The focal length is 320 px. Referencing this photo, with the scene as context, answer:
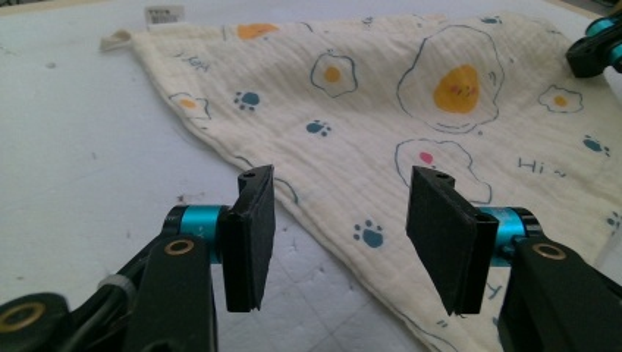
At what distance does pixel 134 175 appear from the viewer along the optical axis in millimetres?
161

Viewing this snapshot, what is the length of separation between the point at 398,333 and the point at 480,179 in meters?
0.105

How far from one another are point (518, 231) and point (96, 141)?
19.7cm

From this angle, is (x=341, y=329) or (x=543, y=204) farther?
(x=543, y=204)

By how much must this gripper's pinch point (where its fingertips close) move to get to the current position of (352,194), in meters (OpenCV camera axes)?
(0.012, 0.002, 0.053)

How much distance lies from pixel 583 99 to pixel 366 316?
0.793ft

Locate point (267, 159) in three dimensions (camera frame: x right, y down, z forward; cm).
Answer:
(-2.4, -0.9, 17.7)

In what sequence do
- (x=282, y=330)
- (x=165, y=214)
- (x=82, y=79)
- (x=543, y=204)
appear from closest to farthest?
1. (x=282, y=330)
2. (x=165, y=214)
3. (x=543, y=204)
4. (x=82, y=79)

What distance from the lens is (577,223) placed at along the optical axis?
0.167m

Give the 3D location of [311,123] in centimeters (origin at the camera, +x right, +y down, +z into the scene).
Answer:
(0.0, -3.3, 20.0)

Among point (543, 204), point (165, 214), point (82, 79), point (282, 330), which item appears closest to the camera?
point (282, 330)

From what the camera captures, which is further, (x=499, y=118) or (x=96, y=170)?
(x=499, y=118)

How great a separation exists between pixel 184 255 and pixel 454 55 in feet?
0.708

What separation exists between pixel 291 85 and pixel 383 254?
13.1 cm

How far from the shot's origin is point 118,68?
221 mm

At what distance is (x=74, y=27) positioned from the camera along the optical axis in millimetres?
253

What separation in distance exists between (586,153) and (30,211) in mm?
314

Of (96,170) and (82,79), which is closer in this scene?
(96,170)

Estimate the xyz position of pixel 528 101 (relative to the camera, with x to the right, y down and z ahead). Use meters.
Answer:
(0.165, -0.056, 0.240)

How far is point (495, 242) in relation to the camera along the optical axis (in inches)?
2.72

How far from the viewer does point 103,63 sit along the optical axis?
0.223 m

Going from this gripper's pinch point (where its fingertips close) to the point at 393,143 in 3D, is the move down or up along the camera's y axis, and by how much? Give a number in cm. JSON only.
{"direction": "up", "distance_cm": 2.8}

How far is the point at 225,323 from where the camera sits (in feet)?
0.392

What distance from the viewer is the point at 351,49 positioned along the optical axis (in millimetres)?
210

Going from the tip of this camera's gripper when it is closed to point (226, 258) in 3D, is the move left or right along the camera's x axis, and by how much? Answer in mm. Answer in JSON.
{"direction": "left", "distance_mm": 29}

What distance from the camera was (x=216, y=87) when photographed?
0.709 feet

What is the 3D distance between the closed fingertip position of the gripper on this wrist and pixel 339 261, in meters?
0.041
